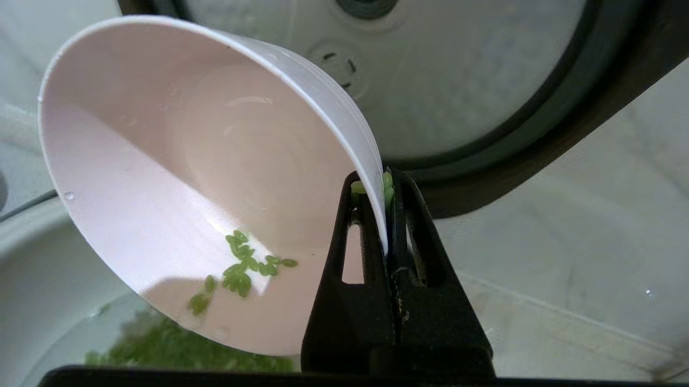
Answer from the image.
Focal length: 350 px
lens-to-spot at (566,169) distance = 14.5 in.
which farther the spot at (625,319) or the spot at (162,191) = The spot at (625,319).
3D distance between the spot at (218,230) and the pink bowl at (178,178) = 1.5 in.
